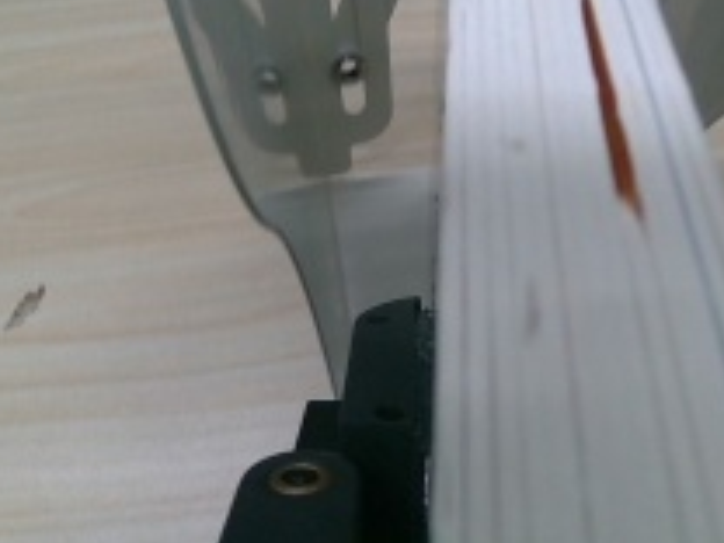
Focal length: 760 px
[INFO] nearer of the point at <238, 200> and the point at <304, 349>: the point at <304, 349>
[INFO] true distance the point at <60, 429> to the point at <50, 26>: 18.7cm
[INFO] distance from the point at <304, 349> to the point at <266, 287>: 2.4cm
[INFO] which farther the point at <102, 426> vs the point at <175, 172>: the point at <175, 172>
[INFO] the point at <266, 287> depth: 20.8cm
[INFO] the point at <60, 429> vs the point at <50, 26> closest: the point at <60, 429>
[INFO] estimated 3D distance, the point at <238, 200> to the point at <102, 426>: 8.1cm
